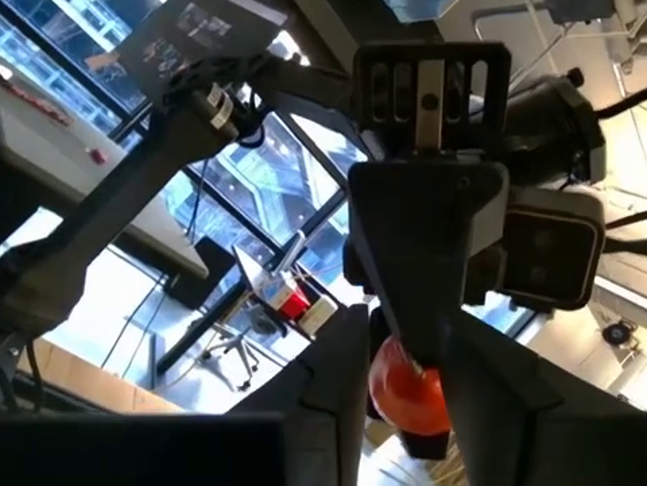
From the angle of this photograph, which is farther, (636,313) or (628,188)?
(636,313)

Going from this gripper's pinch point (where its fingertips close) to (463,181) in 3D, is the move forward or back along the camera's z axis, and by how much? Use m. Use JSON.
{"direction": "forward", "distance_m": 0.046}

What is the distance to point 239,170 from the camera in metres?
3.63

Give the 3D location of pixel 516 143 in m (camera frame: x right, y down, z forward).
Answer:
(0.104, -0.053, 0.225)

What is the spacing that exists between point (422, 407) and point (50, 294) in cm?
45.4

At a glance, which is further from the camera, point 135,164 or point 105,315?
point 105,315

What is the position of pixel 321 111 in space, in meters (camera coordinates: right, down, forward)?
(-0.001, -0.106, 0.353)

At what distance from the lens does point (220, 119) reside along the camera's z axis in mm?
453

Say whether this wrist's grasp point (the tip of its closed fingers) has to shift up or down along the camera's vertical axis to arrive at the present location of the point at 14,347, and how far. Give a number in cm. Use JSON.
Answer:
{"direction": "down", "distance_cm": 10.7}

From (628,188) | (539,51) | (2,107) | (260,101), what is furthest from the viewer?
(628,188)

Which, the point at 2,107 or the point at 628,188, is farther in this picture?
the point at 628,188

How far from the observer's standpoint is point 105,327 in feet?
8.53

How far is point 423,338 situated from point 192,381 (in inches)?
118.51

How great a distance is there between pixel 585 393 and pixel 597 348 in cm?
547.0

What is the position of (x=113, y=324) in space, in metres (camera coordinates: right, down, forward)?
(-1.220, 0.479, 2.684)

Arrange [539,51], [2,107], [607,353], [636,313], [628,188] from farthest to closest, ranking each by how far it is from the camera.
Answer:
[607,353]
[636,313]
[628,188]
[539,51]
[2,107]

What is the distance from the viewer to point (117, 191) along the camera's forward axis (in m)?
0.46

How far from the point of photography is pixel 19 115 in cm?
87.4

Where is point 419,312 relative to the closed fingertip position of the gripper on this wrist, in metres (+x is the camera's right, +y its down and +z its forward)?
(0.006, 0.001, 0.016)

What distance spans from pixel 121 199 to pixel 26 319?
5.91 inches

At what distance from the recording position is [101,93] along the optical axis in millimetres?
3289

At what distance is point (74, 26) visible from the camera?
10.017ft

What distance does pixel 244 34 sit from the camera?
907 millimetres

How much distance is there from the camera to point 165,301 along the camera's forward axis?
3.46 m

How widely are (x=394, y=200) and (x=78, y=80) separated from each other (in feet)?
12.02

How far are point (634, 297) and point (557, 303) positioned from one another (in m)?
4.46

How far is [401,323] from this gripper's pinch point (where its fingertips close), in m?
0.01
